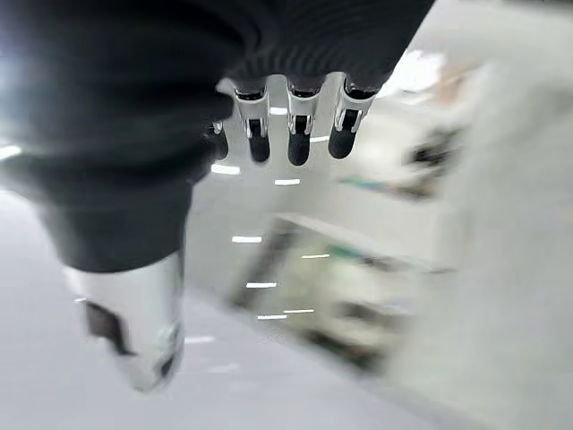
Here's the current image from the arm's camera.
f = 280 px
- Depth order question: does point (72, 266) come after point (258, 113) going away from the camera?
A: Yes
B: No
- B
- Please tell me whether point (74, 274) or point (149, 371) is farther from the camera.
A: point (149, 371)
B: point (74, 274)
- A
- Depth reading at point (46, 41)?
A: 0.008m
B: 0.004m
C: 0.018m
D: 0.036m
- D
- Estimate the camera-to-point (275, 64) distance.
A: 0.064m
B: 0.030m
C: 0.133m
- A
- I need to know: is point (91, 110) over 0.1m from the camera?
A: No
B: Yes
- A
